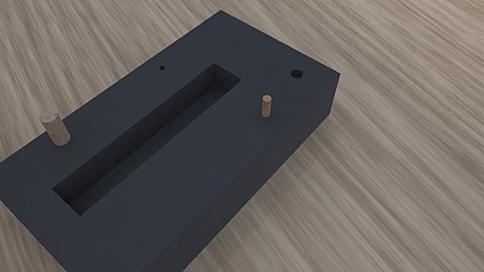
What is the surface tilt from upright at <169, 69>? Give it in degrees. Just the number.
90
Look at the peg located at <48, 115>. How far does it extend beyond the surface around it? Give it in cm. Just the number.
2.2
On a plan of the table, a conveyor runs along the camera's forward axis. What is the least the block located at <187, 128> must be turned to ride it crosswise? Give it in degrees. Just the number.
50
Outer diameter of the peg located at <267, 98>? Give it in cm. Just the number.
0.5
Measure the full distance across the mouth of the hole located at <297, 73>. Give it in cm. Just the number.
0.9
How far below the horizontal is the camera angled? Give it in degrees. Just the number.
53
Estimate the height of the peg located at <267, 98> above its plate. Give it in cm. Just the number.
1.5
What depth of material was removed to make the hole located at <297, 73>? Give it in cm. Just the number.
0.7
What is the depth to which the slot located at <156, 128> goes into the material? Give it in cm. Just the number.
2.3
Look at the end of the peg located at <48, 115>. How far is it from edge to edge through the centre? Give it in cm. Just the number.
1.0
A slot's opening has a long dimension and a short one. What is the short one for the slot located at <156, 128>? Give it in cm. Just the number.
2.6
